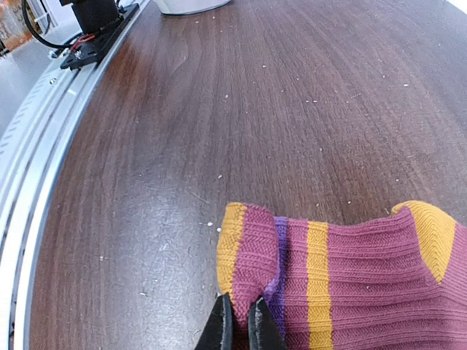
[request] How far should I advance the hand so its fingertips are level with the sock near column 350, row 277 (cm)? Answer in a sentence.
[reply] Moving straight along its axis, the tool tip reaches the level of the sock near column 350, row 277 after 0.6 cm.
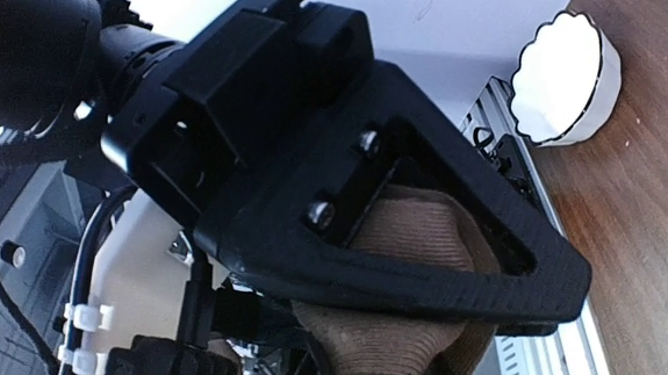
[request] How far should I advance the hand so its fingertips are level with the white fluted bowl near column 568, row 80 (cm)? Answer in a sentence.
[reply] Moving straight along its axis, the tool tip reaches the level of the white fluted bowl near column 568, row 80 after 28.9 cm.
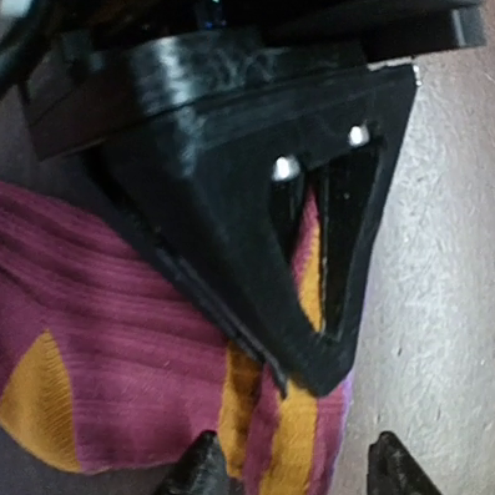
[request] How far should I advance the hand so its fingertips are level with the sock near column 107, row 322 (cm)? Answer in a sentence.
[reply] Moving straight along its axis, the tool tip reaches the level of the sock near column 107, row 322 after 3.0 cm.
